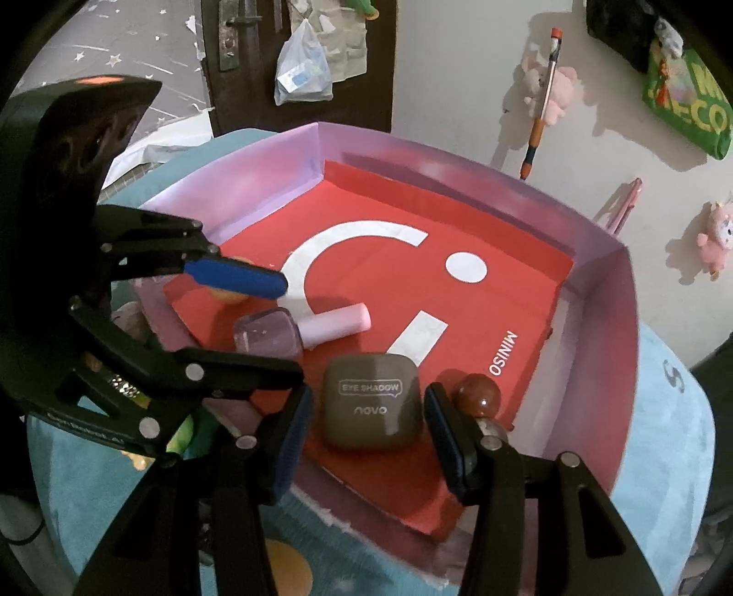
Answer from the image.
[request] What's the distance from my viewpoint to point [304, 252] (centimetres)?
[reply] 21.3 cm
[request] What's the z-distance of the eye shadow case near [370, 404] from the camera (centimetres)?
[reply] 12.5 cm
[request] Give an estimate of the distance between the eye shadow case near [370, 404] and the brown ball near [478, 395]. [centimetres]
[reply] 5.1 cm
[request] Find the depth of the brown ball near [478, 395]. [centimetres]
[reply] 12.2 cm
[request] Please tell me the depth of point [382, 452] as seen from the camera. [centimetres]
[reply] 12.7 cm
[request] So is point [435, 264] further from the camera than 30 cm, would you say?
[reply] nope
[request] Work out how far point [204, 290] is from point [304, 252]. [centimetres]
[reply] 8.4 cm
